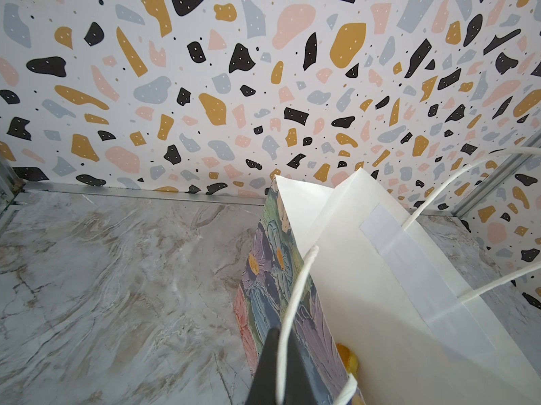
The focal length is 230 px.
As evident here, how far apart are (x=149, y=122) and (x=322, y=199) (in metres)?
0.363

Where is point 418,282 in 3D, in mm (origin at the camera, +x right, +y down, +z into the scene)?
(125, 64, 185)

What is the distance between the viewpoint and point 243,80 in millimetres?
409

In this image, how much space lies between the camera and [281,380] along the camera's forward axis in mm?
64

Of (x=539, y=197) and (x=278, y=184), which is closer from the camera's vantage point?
(x=278, y=184)

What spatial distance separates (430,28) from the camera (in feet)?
1.317

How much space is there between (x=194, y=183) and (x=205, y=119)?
0.504 ft

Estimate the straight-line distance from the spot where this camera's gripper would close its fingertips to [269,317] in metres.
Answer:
0.129

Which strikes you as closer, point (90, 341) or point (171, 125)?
point (90, 341)

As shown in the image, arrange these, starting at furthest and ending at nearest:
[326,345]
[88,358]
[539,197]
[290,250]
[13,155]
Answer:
[539,197] > [13,155] > [88,358] > [290,250] > [326,345]

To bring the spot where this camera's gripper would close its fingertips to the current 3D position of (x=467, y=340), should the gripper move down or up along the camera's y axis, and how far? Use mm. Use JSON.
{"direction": "down", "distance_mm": 37}

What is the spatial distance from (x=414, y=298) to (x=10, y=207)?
2.031 feet

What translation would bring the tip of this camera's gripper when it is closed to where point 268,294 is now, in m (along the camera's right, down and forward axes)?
(-0.005, 0.026, 0.118)

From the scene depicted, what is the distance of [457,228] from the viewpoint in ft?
2.263

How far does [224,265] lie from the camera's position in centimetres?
42.5

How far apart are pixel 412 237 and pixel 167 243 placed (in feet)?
1.304

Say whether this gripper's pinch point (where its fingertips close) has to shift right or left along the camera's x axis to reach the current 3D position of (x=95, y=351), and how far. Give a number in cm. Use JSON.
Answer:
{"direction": "left", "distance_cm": 23.5}

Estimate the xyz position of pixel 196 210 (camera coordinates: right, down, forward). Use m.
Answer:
(-0.159, 0.017, 0.499)

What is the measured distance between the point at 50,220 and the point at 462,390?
1.932 feet

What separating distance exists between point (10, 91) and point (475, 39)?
78.6cm

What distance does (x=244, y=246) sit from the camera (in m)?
0.465

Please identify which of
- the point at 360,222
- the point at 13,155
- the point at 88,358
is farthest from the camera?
the point at 13,155

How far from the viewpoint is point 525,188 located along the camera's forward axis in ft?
2.046

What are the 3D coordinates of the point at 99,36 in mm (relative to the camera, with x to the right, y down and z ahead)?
(-237, -216, 337)

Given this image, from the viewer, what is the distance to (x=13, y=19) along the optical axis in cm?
31.3

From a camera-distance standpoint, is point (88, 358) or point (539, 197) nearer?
point (88, 358)

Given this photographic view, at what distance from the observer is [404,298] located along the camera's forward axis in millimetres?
195
